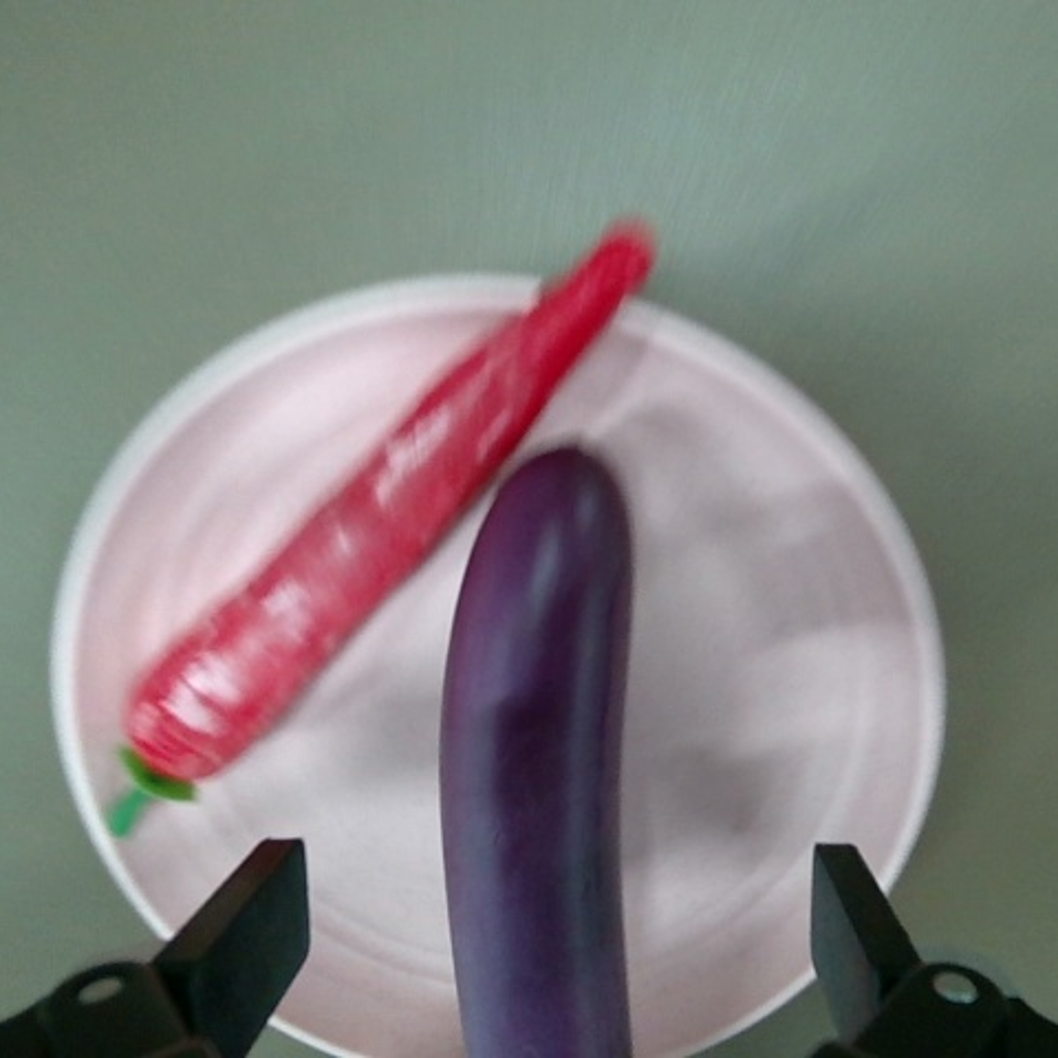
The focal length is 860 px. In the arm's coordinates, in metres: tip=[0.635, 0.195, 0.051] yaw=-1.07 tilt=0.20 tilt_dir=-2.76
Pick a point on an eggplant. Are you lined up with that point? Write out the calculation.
Eggplant: pixel (543, 772)
Going straight down, the gripper lands at: (566, 840)
Error right in the picture ~ -0.003 m
Error up in the picture ~ 0.014 m
Picture right, in the arm's axes = (cos(yaw), sin(yaw)) = (cos(-1.07), sin(-1.07)) = (0.480, -0.877)
Picture up, in the arm's axes = (-sin(yaw), cos(yaw)) = (0.877, 0.480)
Move = error right * picture right + error up * picture up = -0.003 * (0.480, -0.877) + 0.014 * (0.877, 0.480) = (0.011, 0.009) m
Goal = tip + move = (0.635, 0.195) + (0.011, 0.009) = (0.646, 0.204) m
Length of the move = sqrt(0.011**2 + 0.009**2) = 0.014 m
Lined up (within 0.02 m)? 0.014 < 0.02, so yes
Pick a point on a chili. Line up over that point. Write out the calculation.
Chili: pixel (380, 530)
Going straight down, the gripper lands at: (566, 840)
Error right in the picture ~ -0.039 m
Error up in the picture ~ 0.058 m
Picture right, in the arm's axes = (cos(yaw), sin(yaw)) = (cos(-1.07), sin(-1.07)) = (0.480, -0.877)
Picture up, in the arm's axes = (-sin(yaw), cos(yaw)) = (0.877, 0.480)
Move = error right * picture right + error up * picture up = -0.039 * (0.480, -0.877) + 0.058 * (0.877, 0.480) = (0.032, 0.062) m
Goal = tip + move = (0.635, 0.195) + (0.032, 0.062) = (0.667, 0.257) m
Length of the move = sqrt(0.032**2 + 0.062**2) = 0.070 m
Lined up before the move (within 0.02 m)? 0.070 >= 0.02, so no
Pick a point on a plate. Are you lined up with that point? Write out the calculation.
Plate: pixel (790, 574)
Going straight down, the gripper lands at: (566, 840)
Error right in the picture ~ 0.050 m
Error up in the picture ~ 0.042 m
Picture right, in the arm's axes = (cos(yaw), sin(yaw)) = (cos(-1.07), sin(-1.07)) = (0.480, -0.877)
Picture up, in the arm's axes = (-sin(yaw), cos(yaw)) = (0.877, 0.480)
Move = error right * picture right + error up * picture up = 0.050 * (0.480, -0.877) + 0.042 * (0.877, 0.480) = (0.061, -0.024) m
Goal = tip + move = (0.635, 0.195) + (0.061, -0.024) = (0.696, 0.171) m
Length of the move = sqrt(0.061**2 + (-0.024)**2) = 0.066 m
Lined up (within 0.02 m)? 0.066 >= 0.02, so no
